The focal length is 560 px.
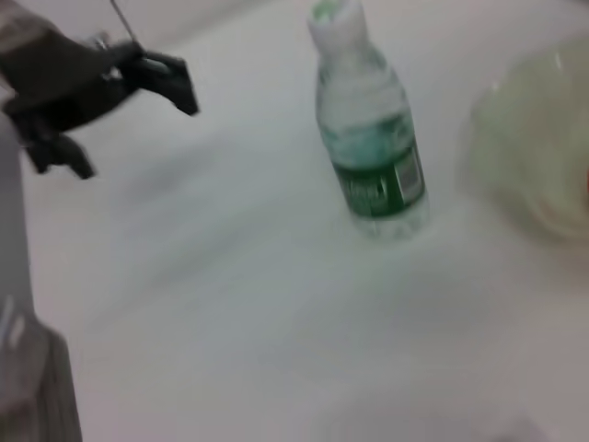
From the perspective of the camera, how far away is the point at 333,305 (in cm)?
38.4

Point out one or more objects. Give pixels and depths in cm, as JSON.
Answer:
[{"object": "bottle", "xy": [374, 151], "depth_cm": 35.4}]

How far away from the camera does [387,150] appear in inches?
13.98

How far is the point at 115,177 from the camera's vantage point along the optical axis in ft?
1.868

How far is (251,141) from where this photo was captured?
0.541 metres

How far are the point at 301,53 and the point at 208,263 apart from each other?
29.3 centimetres

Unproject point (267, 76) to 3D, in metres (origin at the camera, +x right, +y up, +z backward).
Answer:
(-0.036, 0.159, -0.612)

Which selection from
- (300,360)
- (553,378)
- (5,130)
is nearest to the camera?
(553,378)

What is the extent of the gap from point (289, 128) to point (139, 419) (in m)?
0.292

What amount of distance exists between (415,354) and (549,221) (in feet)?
0.418

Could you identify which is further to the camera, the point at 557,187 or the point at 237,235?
the point at 237,235

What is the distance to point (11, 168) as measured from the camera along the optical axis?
2.644ft

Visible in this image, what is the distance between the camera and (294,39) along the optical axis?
0.650 meters

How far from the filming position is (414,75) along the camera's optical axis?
0.533m

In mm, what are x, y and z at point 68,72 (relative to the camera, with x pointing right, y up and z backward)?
(-160, 103, -387)

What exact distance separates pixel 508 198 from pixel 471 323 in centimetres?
10.6

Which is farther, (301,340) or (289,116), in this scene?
(289,116)

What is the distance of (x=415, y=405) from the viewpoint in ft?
1.050
